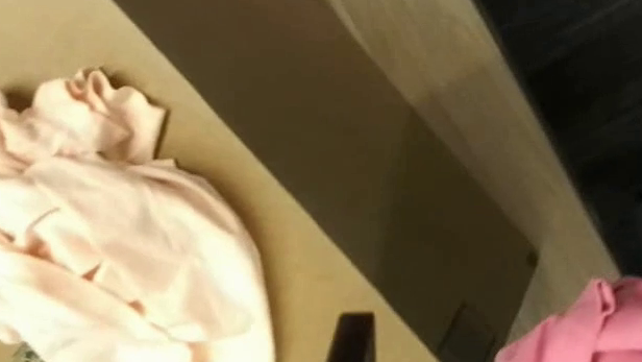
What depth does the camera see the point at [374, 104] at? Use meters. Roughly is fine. I'd estimate 0.68 meters.
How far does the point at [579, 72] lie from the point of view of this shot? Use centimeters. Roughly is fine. Approximately 142 centimeters.
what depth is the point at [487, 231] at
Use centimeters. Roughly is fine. Somewhere near 67 centimeters.
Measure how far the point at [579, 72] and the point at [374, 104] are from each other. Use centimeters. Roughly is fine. About 88 centimeters.
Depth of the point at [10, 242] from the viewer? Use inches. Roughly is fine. That's 20 inches.
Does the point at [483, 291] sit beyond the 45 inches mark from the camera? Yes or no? No
